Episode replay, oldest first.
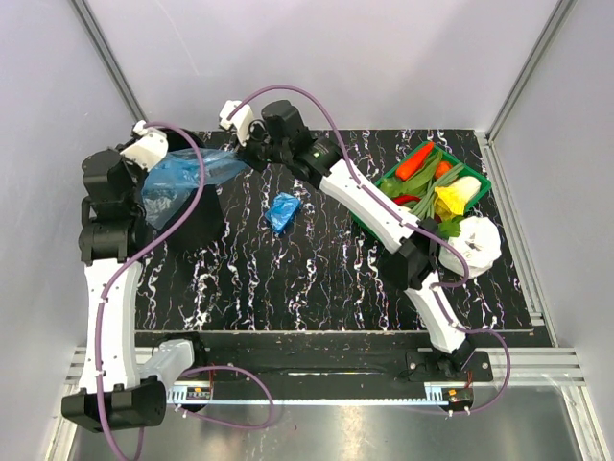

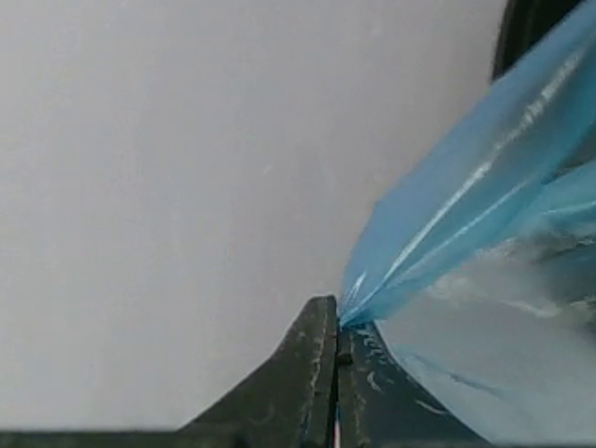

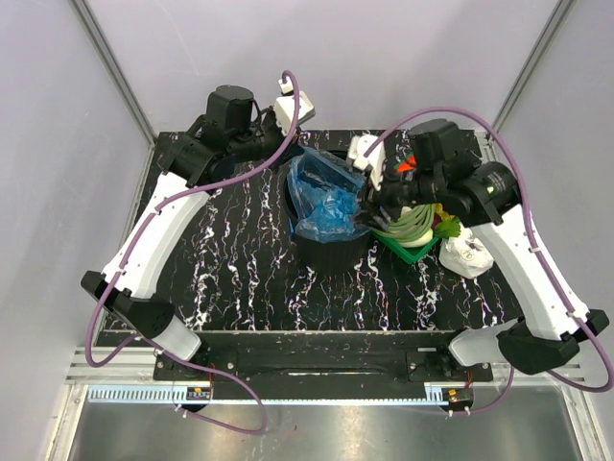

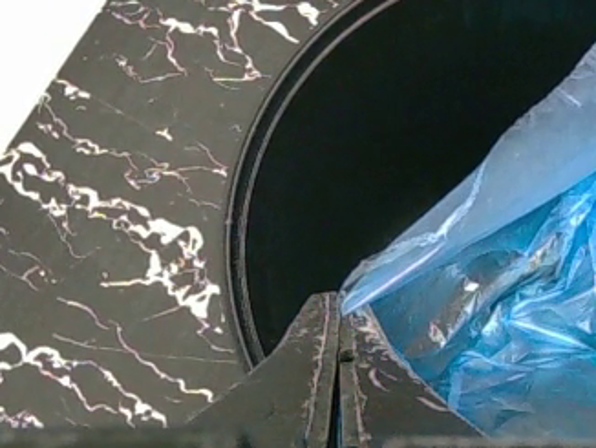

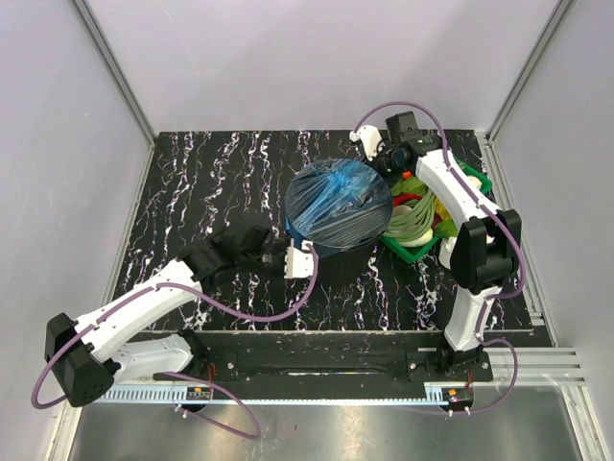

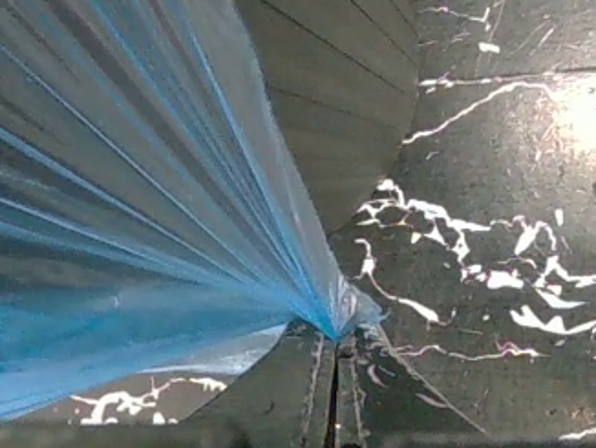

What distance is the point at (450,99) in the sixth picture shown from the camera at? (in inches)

12.1 in

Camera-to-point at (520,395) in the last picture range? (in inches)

11.8 in

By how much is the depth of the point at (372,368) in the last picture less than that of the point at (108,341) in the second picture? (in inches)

8.0 in

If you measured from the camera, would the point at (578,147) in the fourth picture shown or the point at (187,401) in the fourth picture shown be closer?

the point at (578,147) in the fourth picture shown

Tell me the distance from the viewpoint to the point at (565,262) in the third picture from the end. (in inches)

8.9 in

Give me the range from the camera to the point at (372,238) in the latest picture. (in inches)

12.7 in

